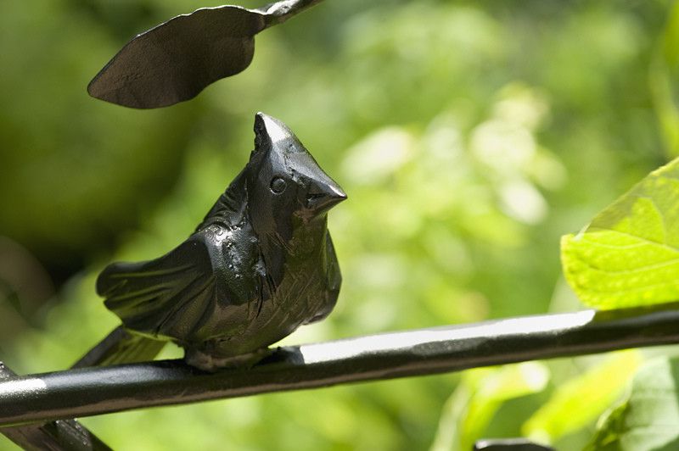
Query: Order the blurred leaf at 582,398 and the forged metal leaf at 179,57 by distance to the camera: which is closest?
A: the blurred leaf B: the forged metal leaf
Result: B
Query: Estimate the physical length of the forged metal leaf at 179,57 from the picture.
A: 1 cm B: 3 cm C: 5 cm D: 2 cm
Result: C
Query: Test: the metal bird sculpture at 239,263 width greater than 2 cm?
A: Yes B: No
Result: A
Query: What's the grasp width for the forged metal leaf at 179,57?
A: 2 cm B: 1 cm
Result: A
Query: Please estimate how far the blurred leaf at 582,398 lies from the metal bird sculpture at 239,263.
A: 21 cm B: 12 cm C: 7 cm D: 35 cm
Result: A
